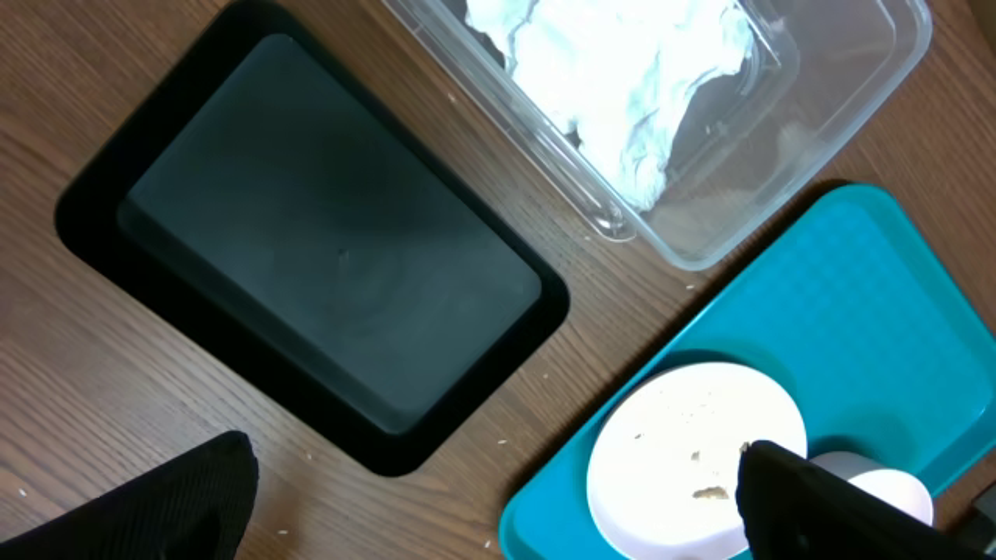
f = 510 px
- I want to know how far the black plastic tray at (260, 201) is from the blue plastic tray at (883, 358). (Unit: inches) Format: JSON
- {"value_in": 20.1}
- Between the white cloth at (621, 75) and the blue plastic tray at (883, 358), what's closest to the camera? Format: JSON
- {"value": "white cloth"}
